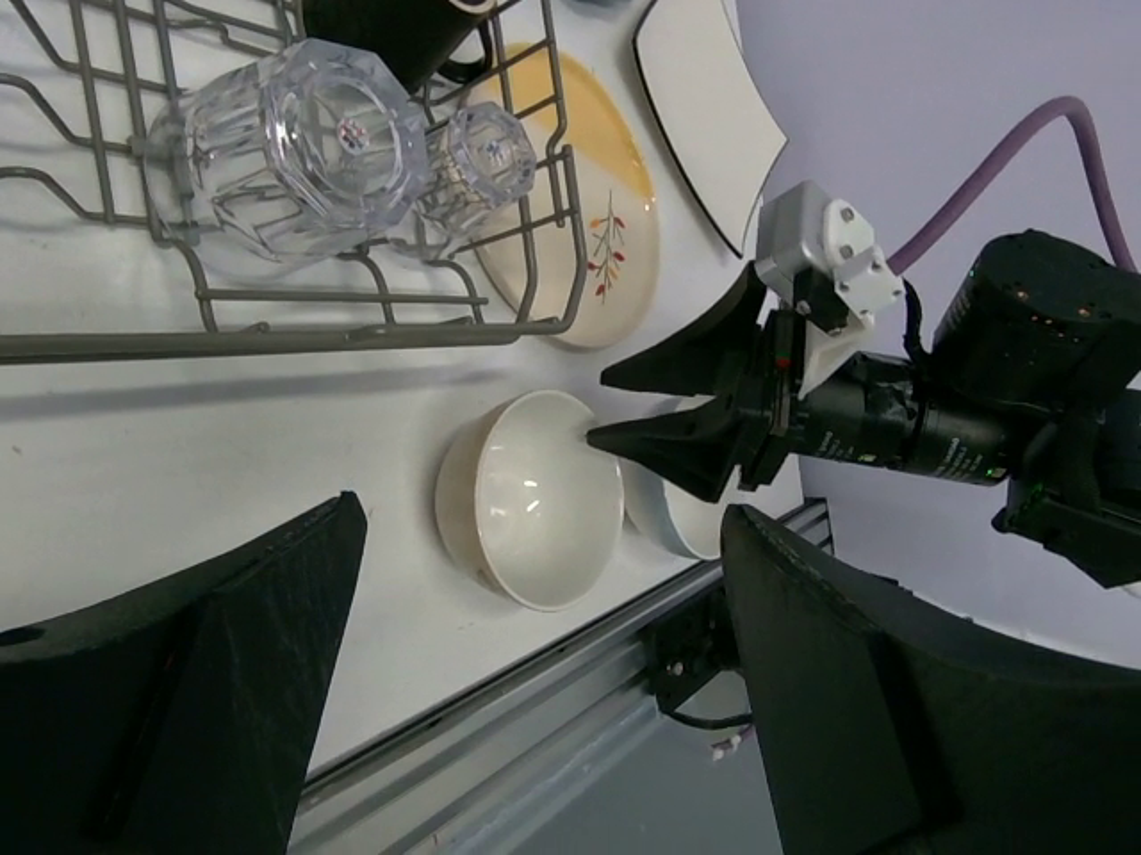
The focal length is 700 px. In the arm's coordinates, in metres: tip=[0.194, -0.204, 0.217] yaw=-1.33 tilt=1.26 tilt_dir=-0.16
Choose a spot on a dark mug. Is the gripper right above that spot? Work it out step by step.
Dark mug: at (414, 34)
Where the gripper would land: (155, 531)
Error right in the picture ~ 0.059 m
Error up in the picture ~ 0.232 m
Picture right, in the arm's axes = (cos(yaw), sin(yaw)) = (cos(-1.33), sin(-1.33)) = (0.238, -0.971)
Picture up, in the arm's axes = (-sin(yaw), cos(yaw)) = (0.971, 0.238)
Move = error right * picture right + error up * picture up = 0.059 * (0.238, -0.971) + 0.232 * (0.971, 0.238) = (0.239, -0.002) m
Goal = tip + move = (0.194, -0.204) + (0.239, -0.002) = (0.433, -0.206) m
Length of the move = sqrt(0.239**2 + (-0.002)**2) = 0.239 m
Lined up (within 0.02 m)? 0.239 >= 0.02, so no
